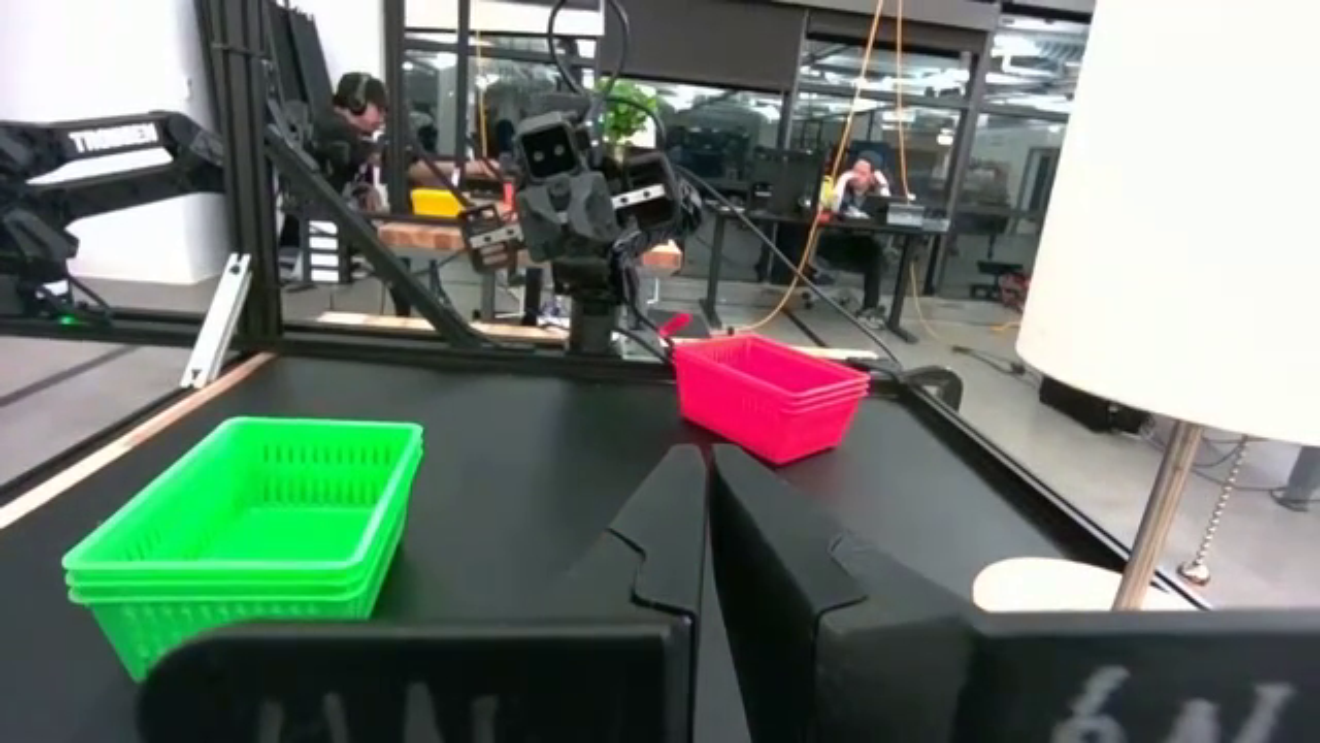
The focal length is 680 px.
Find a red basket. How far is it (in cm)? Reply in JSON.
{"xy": [772, 395], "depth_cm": 55.8}
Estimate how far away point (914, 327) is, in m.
4.807
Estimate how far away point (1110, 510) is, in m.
2.449
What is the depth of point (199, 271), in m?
3.621
